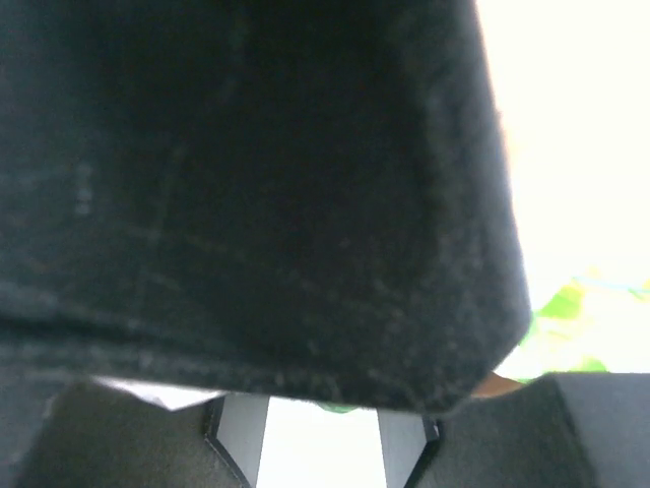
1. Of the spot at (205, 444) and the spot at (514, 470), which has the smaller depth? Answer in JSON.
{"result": "spot at (514, 470)"}
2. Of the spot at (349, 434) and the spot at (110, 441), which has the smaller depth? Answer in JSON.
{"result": "spot at (110, 441)"}
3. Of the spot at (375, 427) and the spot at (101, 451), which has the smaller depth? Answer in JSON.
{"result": "spot at (101, 451)"}
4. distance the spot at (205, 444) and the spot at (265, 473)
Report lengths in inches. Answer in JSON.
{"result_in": 6.4}
